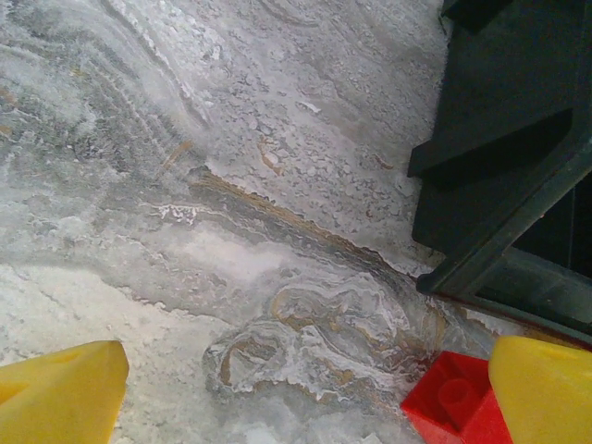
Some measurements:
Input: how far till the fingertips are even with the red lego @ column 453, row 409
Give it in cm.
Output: 1.8 centimeters.
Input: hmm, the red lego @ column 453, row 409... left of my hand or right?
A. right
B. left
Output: A.
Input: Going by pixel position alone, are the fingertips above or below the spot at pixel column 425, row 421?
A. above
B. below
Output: A.
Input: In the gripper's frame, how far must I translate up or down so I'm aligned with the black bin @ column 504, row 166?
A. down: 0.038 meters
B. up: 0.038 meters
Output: B.
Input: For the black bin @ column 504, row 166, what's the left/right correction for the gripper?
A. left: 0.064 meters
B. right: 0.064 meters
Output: B.
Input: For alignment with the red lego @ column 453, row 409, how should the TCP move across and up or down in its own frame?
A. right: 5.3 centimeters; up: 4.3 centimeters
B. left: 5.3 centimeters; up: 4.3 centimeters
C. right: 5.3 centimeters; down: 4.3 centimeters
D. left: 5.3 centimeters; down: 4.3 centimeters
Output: C.
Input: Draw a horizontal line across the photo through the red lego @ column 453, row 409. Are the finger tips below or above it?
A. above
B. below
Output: A.
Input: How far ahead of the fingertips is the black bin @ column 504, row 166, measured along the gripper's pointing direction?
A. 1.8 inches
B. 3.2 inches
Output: A.
